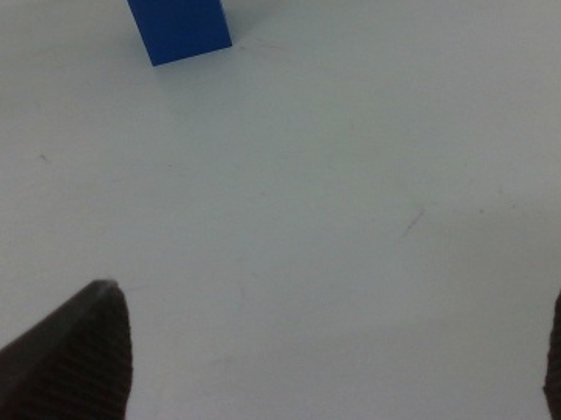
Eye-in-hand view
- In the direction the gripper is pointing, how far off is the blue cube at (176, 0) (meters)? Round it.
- 0.31 m along the approach axis.
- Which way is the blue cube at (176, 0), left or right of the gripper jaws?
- It's left for the blue cube at (176, 0).
